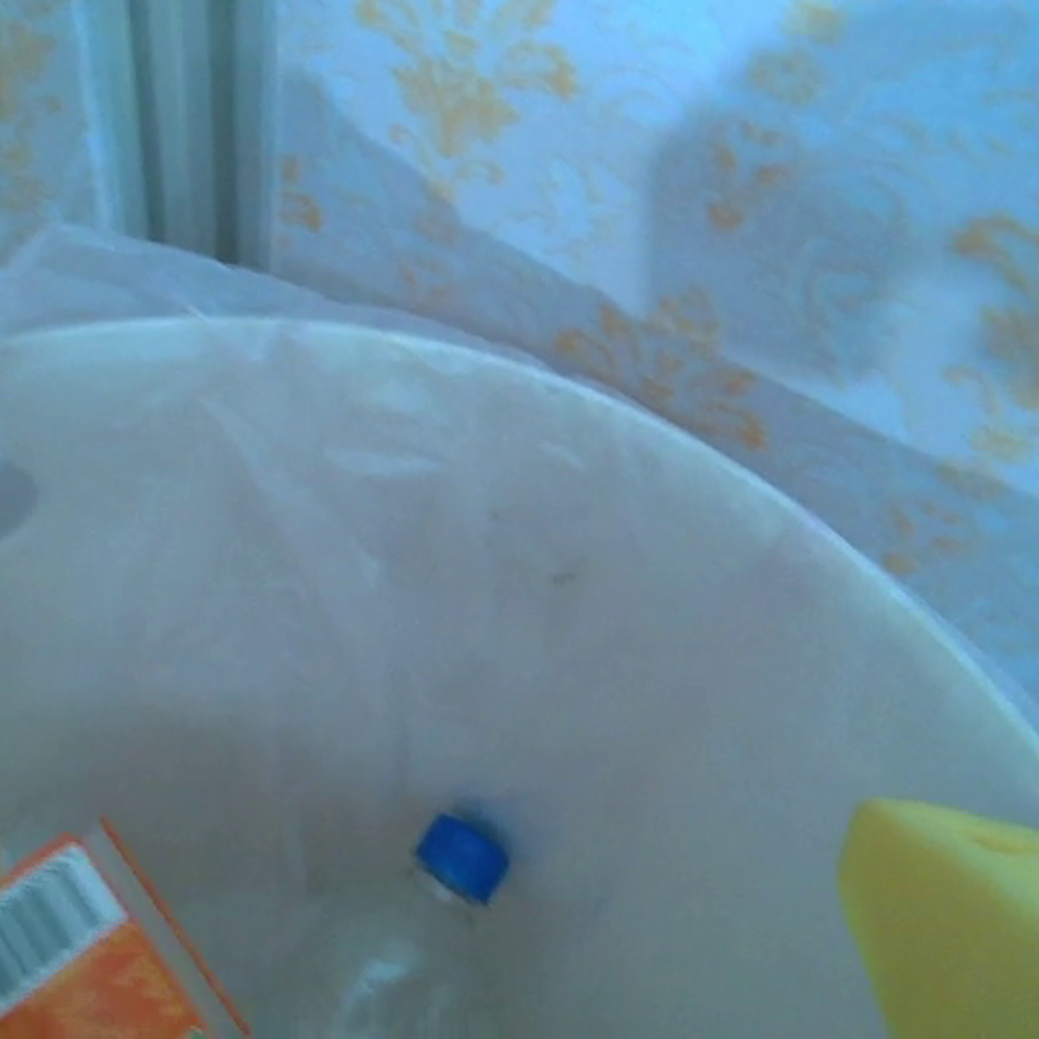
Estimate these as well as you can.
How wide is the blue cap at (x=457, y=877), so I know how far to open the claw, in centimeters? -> 2.8 cm
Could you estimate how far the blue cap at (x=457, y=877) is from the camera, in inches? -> 10.7 in
